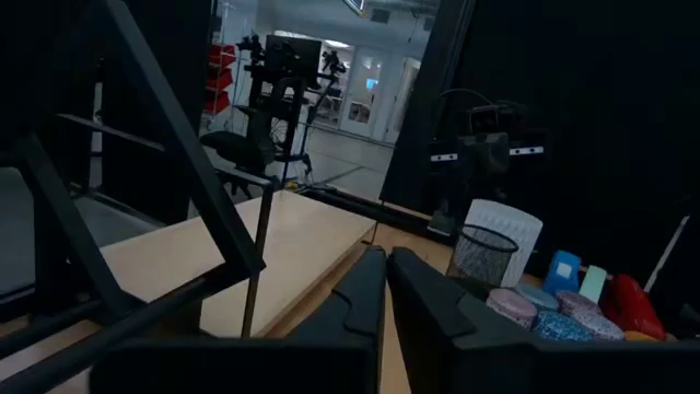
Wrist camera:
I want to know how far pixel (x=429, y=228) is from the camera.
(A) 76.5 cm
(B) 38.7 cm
A
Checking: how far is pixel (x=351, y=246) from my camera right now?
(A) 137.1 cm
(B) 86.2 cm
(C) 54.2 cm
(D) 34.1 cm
C
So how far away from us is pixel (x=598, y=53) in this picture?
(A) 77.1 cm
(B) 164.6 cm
A
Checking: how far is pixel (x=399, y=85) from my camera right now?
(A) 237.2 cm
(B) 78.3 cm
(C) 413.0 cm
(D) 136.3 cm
C
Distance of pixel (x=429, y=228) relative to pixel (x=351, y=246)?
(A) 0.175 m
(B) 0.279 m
B
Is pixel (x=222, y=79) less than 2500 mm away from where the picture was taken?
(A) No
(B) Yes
A
